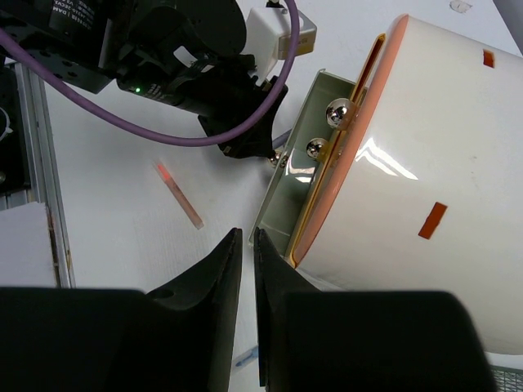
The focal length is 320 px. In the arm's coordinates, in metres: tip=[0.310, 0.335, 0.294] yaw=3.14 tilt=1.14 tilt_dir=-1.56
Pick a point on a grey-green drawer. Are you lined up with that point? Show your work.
Grey-green drawer: at (301, 184)
Where the gripper would land if lowered straight down: (261, 267)
Gap right in the picture ≈ 0.044 m
Gap up in the picture ≈ 0.081 m
Picture right, in the arm's axes = (cos(yaw), sin(yaw)) = (cos(3.14), sin(3.14)) = (-1.000, 0.002)
Picture up, in the arm's axes = (-sin(yaw), cos(yaw)) = (-0.002, -1.000)
Move = gap right · picture right + gap up · picture up = 0.044 · (-1.000, 0.002) + 0.081 · (-0.002, -1.000) = (-0.044, -0.081) m
New position = tip + move = (0.310, 0.335) + (-0.044, -0.081) = (0.266, 0.254) m
Length of the move = √((-0.044)² + (-0.081)²) = 0.092 m
Lined up (within 0.02 m)? 0.092 ≥ 0.02, so no
